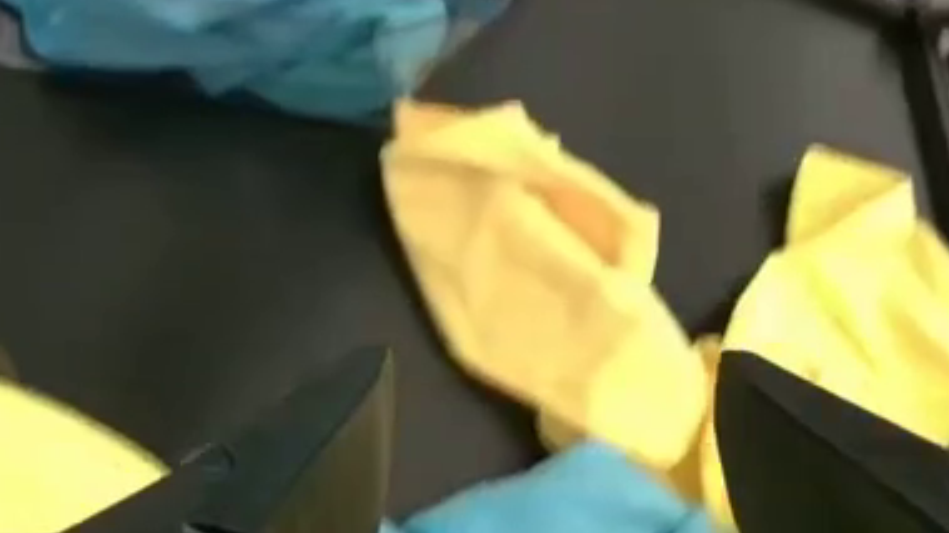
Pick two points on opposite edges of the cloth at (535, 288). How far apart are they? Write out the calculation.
Actual span ≈ 11.0 cm
Endpoints: (473, 371), (613, 185)
Span in pixels = √((613 - 473)² + (371 - 185)²) = 233 px
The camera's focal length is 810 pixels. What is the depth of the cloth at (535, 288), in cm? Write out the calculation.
Depth = focal length · actual span / span in pixels = 810 · 11.0 / 233 = 38.2 cm
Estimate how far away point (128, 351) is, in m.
0.35
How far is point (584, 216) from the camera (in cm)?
37.1
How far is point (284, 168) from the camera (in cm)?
41.9
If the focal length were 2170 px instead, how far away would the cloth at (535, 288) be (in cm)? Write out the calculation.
Depth = focal length · actual span / span in pixels = 2170 · 11.0 / 233 = 102.4 cm
